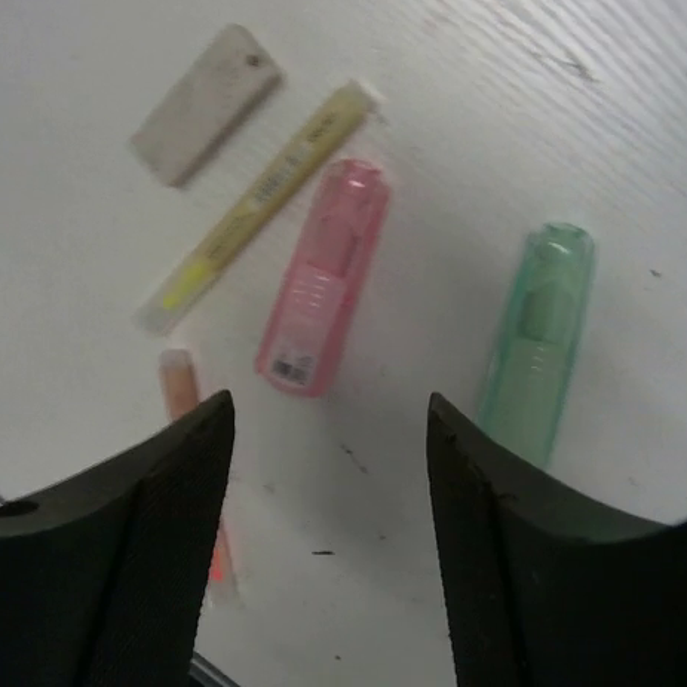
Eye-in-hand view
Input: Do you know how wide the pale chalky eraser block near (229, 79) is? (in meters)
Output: It's about 0.022 m across.
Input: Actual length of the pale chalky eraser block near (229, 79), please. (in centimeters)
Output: 5.4 cm or so.
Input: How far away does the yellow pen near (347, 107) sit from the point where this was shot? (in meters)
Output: Its depth is about 0.180 m.
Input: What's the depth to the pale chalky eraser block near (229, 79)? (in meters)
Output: Approximately 0.181 m.
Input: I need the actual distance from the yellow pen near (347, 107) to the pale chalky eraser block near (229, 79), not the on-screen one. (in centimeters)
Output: Best guess: 3.8 cm.
